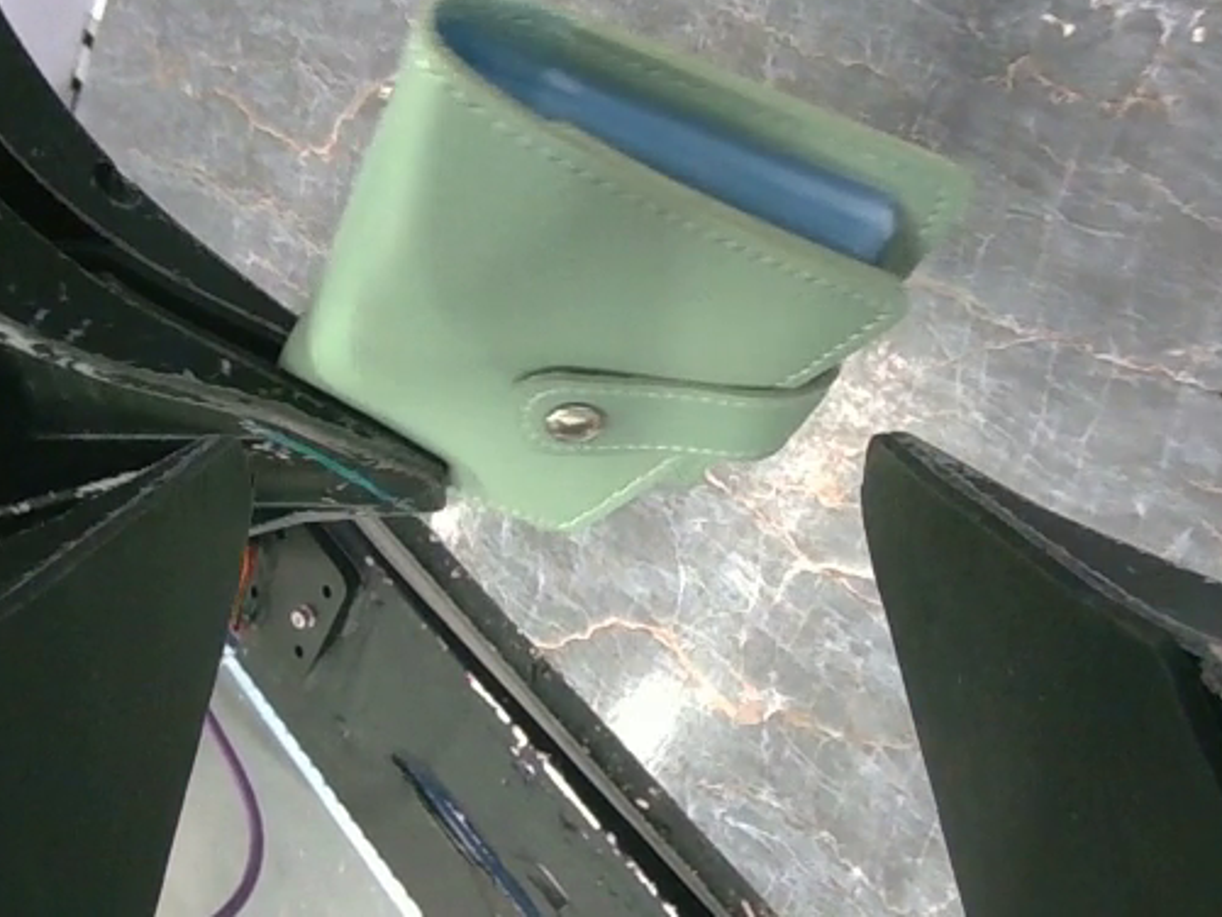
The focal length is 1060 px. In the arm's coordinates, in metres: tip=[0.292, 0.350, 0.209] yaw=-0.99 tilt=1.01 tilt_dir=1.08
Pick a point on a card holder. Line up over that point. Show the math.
Card holder: pixel (632, 240)
Spot straight below the gripper: (657, 435)
Error right in the picture ≈ 0.014 m, ignoring height (the point only appears left of the landing spot because of the viewpoint)
Error up in the picture ≈ 0.030 m
Picture right, in the arm's axes = (cos(yaw), sin(yaw)) = (cos(-0.99), sin(-0.99)) = (0.549, -0.836)
Picture up, in the arm's axes = (-sin(yaw), cos(yaw)) = (0.836, 0.549)
Move = error right · picture right + error up · picture up = 0.014 · (0.549, -0.836) + 0.030 · (0.836, 0.549) = (0.033, 0.005) m
Goal = tip + move = (0.292, 0.350) + (0.033, 0.005) = (0.325, 0.355) m
Distance to move = √(0.033² + 0.005²) = 0.033 m
Lined up already (within 0.02 m)? 0.033 ≥ 0.02, so no
